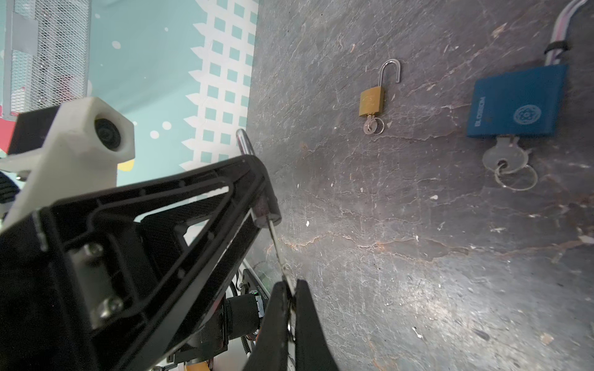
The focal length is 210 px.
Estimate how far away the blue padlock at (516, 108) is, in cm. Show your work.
True size: about 3.5 cm
Opposite edges: (516, 72), (517, 135)
Size in the image = sqrt((517 - 516)^2 + (135 - 72)^2) = 63 px
Depth = focal length * true size / size in the image = 210 * 3.5 / 63 = 11.7 cm
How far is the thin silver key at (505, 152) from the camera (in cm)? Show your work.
True size: about 2.2 cm
Opposite edges: (505, 136), (505, 173)
Size in the image = 173 - 136 = 37 px
Depth = focal length * true size / size in the image = 210 * 2.2 / 37 = 12.5 cm
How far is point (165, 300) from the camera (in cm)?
7.3
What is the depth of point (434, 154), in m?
0.168
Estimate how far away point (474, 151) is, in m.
0.146
